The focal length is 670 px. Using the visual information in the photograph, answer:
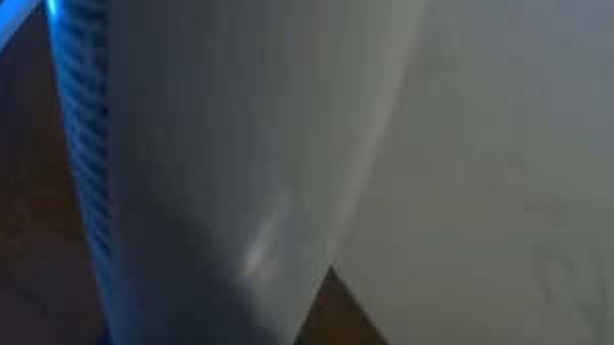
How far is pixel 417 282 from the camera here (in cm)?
38.8

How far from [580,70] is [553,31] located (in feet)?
0.06

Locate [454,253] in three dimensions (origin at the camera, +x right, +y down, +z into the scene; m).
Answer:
(0.069, 0.038, 0.347)

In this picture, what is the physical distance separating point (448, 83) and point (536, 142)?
41 millimetres

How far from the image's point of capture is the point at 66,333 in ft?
0.72

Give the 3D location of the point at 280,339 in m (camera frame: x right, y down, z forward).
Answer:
(-0.003, 0.017, 0.073)

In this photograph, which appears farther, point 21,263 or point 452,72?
point 452,72

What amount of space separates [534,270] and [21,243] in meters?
0.24

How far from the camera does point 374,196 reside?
1.061ft

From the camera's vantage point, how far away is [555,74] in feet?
0.73

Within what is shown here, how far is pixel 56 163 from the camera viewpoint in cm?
21.2

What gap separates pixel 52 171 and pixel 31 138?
1.4cm

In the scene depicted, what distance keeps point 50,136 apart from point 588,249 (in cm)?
22.7

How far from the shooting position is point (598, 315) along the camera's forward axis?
14.03 inches

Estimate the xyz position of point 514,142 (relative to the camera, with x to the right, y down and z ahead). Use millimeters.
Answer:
(74, -12, 260)

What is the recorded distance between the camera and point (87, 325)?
22.9cm

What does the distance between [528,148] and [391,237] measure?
109mm

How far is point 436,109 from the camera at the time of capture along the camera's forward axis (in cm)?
25.6

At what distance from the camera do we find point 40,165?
0.21m
